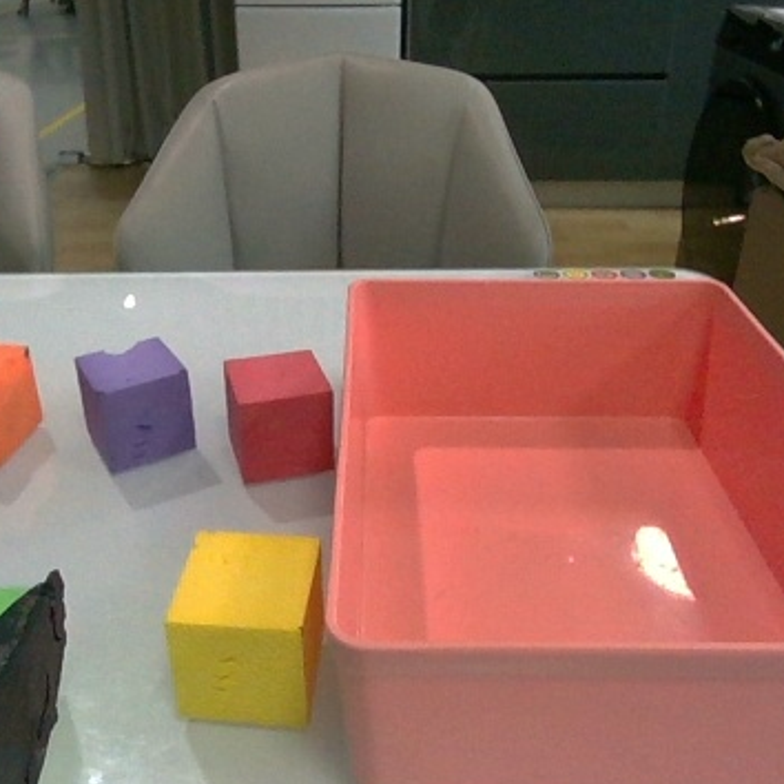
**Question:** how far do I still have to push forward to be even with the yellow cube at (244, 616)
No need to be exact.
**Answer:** about 20 centimetres

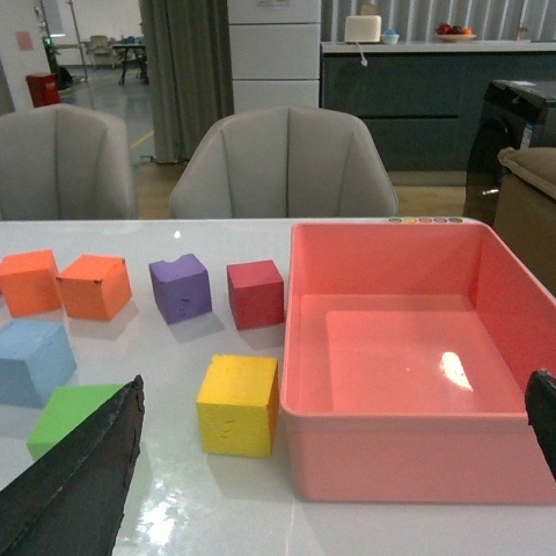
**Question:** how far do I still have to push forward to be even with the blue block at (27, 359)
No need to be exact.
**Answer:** about 26 centimetres

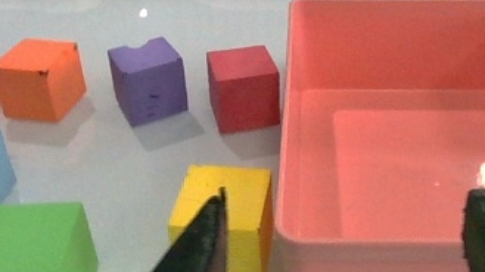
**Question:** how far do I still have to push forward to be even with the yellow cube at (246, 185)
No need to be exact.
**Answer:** about 24 centimetres

